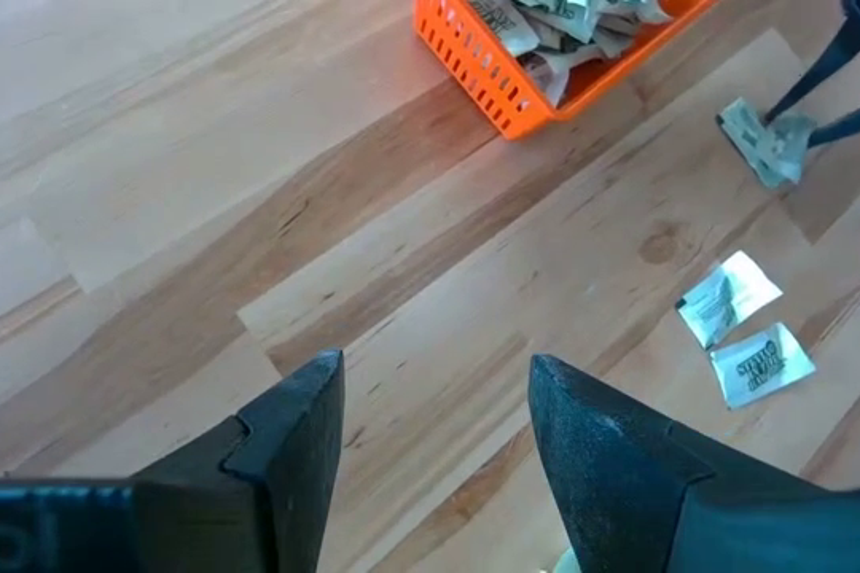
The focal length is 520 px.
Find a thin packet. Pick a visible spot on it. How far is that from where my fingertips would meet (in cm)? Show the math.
Where the fingertips would meet: at (445, 382), depth ~ 11.0 cm
Thin packet: at (760, 365), depth ~ 30.8 cm
Ahead = object depth - fingertip depth = 30.8 - 11.0 = 19.8 cm
Right of the fingertips ~ 20.9 cm
Down from the fingertips ~ 2.5 cm
Total distance = sqrt(ahead**2 + right**2 + down**2) = sqrt(19.8**2 + 20.9**2 + 2.5**2) = 28.9 cm
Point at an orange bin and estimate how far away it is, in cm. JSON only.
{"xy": [451, 29], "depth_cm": 26.3}
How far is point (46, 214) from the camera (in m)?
0.232
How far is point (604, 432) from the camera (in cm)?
7.6
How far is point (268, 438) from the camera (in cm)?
6.8
